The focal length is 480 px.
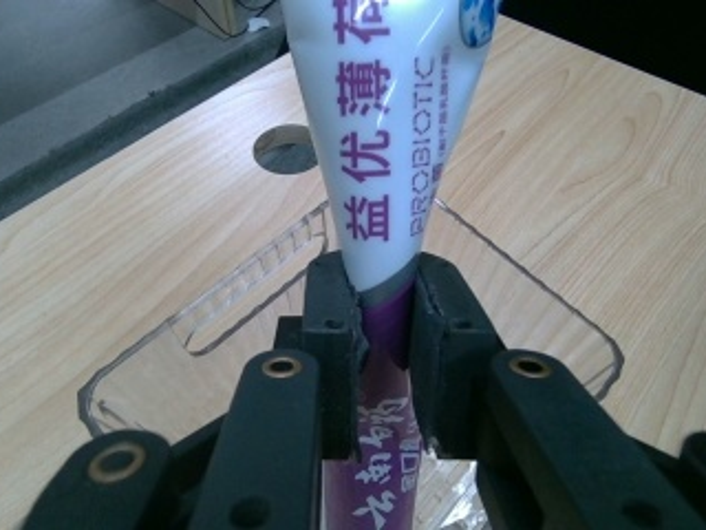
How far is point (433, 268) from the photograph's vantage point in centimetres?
9.7

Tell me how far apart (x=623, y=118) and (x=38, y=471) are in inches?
16.18

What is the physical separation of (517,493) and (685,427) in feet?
0.662

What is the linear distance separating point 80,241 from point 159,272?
57mm

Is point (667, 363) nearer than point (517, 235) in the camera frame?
Yes

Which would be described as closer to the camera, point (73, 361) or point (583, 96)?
point (73, 361)

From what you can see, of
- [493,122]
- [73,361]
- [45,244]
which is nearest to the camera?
[73,361]

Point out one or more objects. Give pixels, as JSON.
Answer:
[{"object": "clear plastic box", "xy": [193, 332]}]

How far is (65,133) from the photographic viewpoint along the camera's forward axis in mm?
1210

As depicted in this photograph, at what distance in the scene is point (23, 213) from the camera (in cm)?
28.5

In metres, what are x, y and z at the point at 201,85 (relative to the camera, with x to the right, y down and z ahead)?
(-0.437, -0.518, 1.357)

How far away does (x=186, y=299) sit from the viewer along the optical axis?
254 millimetres

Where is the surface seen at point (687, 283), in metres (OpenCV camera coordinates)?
(0.181, 0.010, 0.268)

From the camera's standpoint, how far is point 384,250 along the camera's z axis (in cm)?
8.9

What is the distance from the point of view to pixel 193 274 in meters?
0.263

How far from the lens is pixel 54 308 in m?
0.248

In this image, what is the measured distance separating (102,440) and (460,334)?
54mm

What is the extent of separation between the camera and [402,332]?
0.095 m
